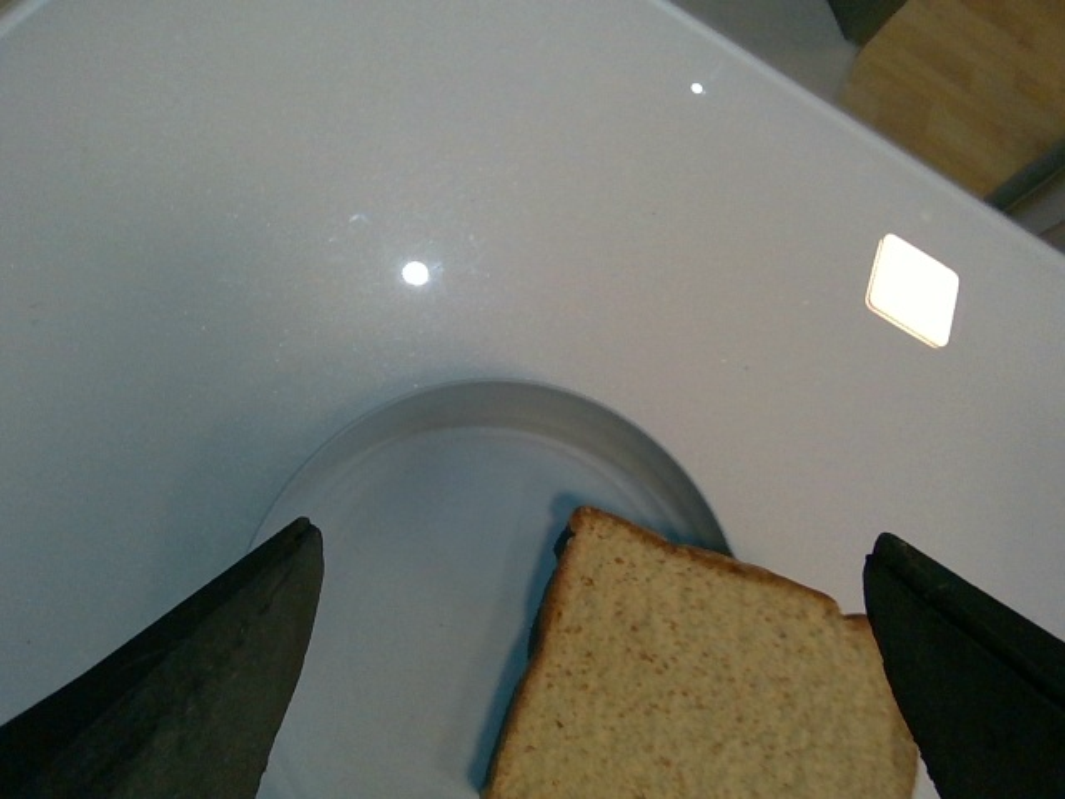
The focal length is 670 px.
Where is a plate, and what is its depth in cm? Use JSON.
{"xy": [416, 500], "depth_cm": 27.3}
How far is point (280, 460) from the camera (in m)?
0.265
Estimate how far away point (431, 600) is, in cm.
26.1
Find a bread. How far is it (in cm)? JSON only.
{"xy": [706, 683], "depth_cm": 24.6}
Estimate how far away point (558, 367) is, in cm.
31.5
